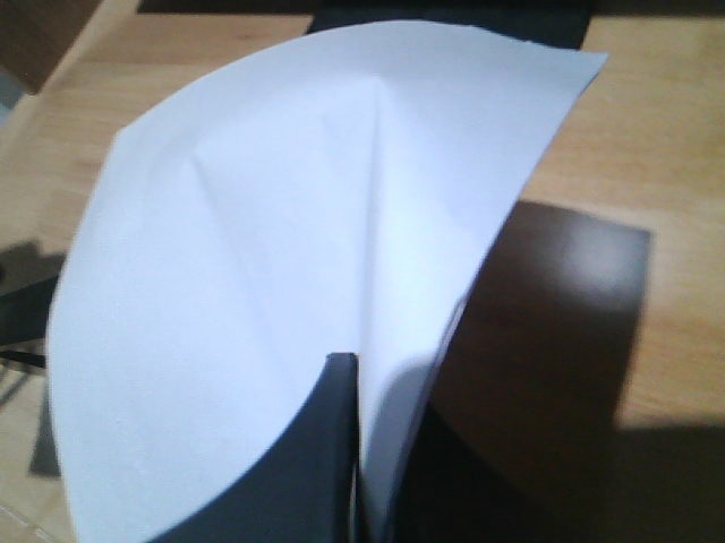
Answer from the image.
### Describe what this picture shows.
A curved white sheet with a crease is held up close to the camera by dark gripper jaws, above a light wooden surface with dark areas on it.

### How far into the scene is the creased paper at (273,260), counting from the camera in cm? Roughly is fine. Say it as you would aloud.
Thirteen centimetres

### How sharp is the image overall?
Somewhat soft and blurry

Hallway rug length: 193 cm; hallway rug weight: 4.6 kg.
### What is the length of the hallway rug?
The hallway rug is 193 cm long.

### Please tell me the depth of the spot at (350,137) as seen from the camera. In cm, please. Roughly is fine. Say it as you would aloud.
Thirteen centimetres

### Does the camera see the spot at (155,416) from a shorter distance than the spot at (717,284)?
Yes

